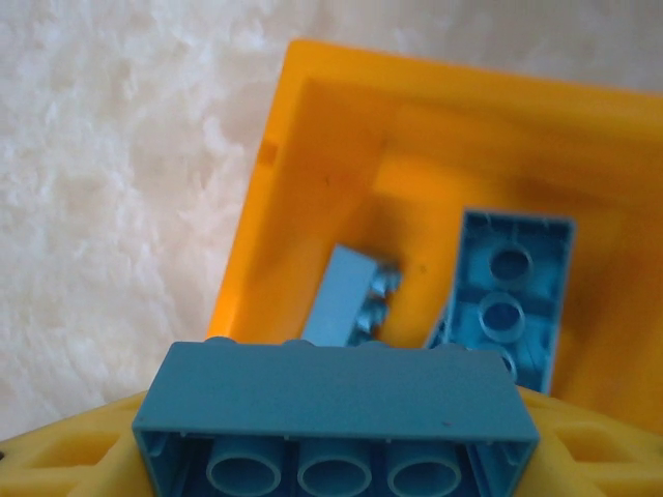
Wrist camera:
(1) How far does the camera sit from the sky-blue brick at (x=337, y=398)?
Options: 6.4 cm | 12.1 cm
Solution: 6.4 cm
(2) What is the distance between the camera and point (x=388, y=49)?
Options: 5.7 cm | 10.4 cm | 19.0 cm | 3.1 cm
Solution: 19.0 cm
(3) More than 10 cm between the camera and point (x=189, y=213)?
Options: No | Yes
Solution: Yes
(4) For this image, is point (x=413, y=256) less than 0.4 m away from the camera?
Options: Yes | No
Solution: Yes
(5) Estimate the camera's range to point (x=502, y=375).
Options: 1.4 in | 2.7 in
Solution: 2.7 in
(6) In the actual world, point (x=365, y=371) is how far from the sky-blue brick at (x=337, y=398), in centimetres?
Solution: 0.7 cm.
